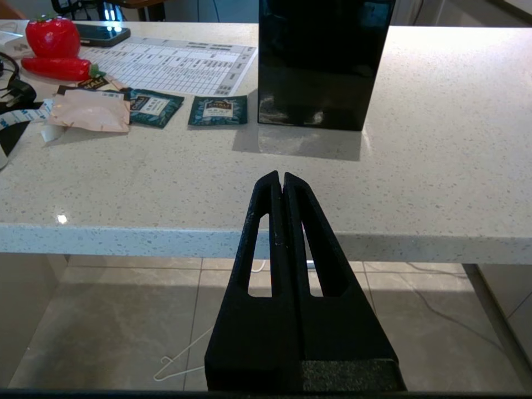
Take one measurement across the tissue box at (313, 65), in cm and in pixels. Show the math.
Real span ≈ 13.4 cm
Edges: (258, 65), (379, 65)
Apparent span = 379 - 258 = 121 px
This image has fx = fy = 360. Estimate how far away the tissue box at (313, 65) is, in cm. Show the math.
Distance = focal length * real span / apparent span = 360 * 13.4 / 121 = 39.9 cm
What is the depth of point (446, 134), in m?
0.455
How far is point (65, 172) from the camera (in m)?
0.391
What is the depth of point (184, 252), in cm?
34.8
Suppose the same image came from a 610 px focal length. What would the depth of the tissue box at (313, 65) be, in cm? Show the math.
Distance = focal length * real span / apparent span = 610 * 13.4 / 121 = 67.6 cm
